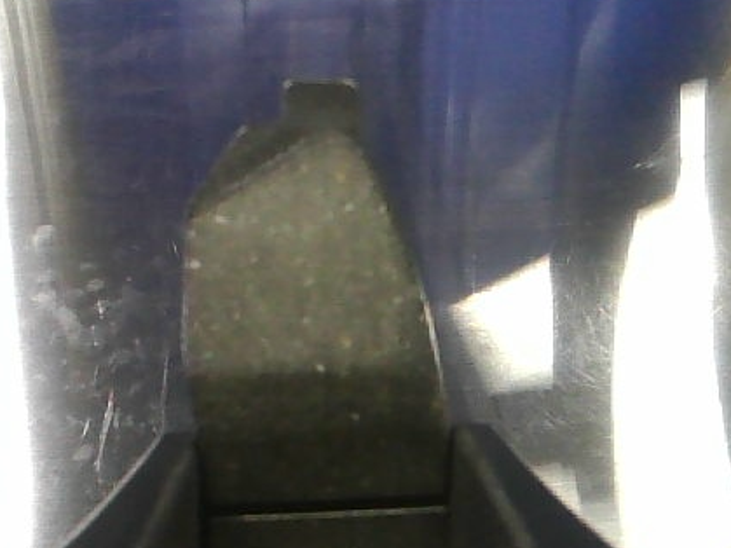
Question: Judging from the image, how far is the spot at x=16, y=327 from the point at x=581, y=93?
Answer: My estimate is 285 mm.

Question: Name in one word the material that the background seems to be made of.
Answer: Metal

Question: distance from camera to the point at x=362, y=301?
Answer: Its depth is about 116 mm.

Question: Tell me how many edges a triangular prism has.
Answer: Nine edges

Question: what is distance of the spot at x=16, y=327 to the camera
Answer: The spot at x=16, y=327 sits about 316 mm away.

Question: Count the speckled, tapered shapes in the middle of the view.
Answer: One

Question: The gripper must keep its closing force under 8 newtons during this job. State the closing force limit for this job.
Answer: The closing force must stay under 8 newtons.

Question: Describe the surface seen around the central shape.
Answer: It is a shiny, scratched surface with a blue area at the top and bright white patches.

